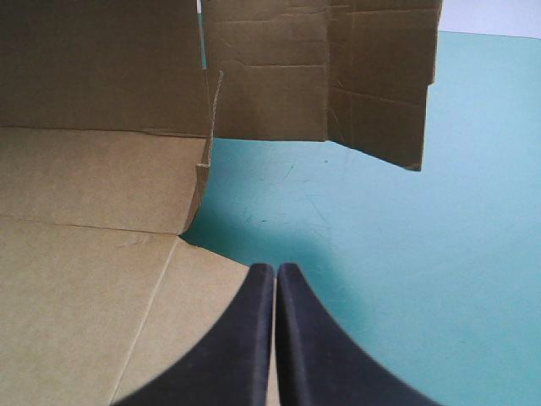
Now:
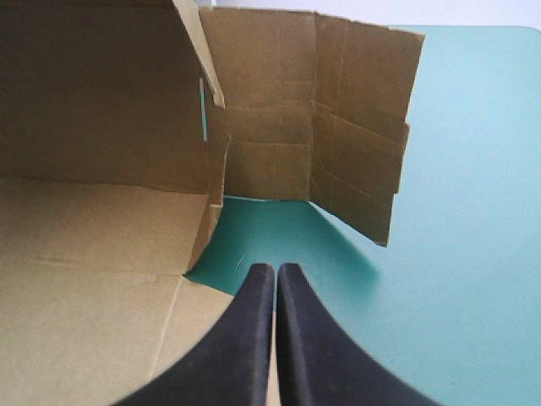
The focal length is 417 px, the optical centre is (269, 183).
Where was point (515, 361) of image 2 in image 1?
[526, 330]
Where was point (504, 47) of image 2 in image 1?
[516, 52]
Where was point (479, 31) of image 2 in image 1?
[492, 37]
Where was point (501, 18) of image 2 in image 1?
[514, 27]
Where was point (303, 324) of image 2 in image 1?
on the gripper
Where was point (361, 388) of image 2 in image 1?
on the gripper
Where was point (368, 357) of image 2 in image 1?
on the gripper
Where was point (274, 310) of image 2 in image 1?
on the gripper
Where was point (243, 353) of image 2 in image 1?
on the gripper
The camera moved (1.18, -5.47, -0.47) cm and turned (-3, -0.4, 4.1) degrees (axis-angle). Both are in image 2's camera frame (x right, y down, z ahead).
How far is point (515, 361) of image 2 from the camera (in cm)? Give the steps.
Match in image 1: (526, 330)
Lens distortion: small
With the camera's turn undone = (526, 330) rotated by (3, 0.4, -4.1) degrees = (535, 288)
Parallax in y = 288 - 361 = -73 px
Pixels from centre = 288 - 183 = 105 px
Depth = (focal length * move down - pixels from centre * move ahead) / parallax = (417 * (-5.47) - 105 * (-0.47)) / (-73) = (-2280.99 - (-49.35)) / (-73) = -2231.64 / (-73) = 30.6 cm
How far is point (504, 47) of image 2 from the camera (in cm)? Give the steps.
Match in image 1: (516, 52)
Lens distortion: small
With the camera's turn undone = (516, 52) rotated by (3, 0.4, -4.1) degrees = (514, 9)
Parallax in y = 9 - 47 = -38 px
Pixels from centre = 9 - 183 = -174 px
Depth = (focal length * move down - pixels from centre * move ahead) / parallax = (417 * (-5.47) - (-174) * (-0.47)) / (-38) = (-2280.99 - 81.78) / (-38) = -2362.77 / (-38) = 62.2 cm
